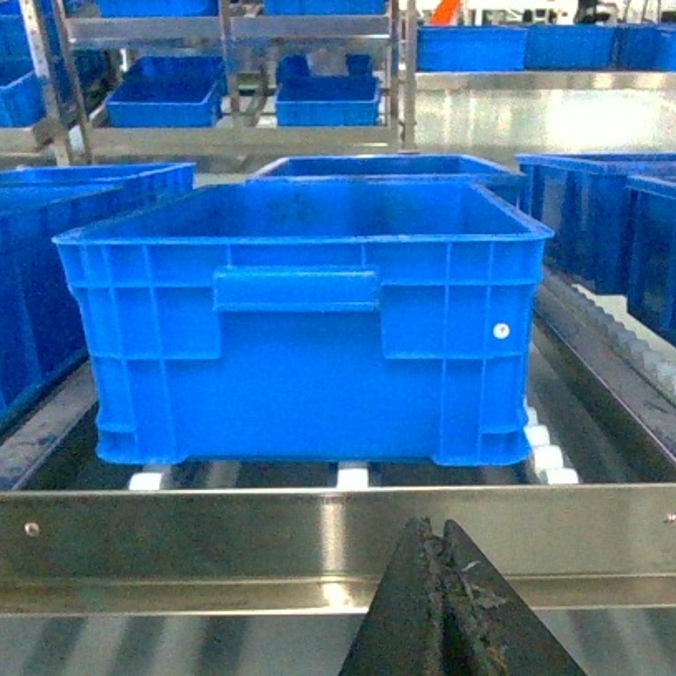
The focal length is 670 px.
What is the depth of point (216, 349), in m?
0.431
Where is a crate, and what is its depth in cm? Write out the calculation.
Position in the image: (303, 316)
Edge pixels: (80, 309), (531, 311)
Size in the image = sqrt((531 - 80)^2 + (311 - 309)^2) = 451 px
Physical size: about 29.1 cm
Depth = focal length * physical size / size in the image = 670 * 29.1 / 451 = 43.2 cm
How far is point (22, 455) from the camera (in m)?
0.447
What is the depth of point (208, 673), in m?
0.719
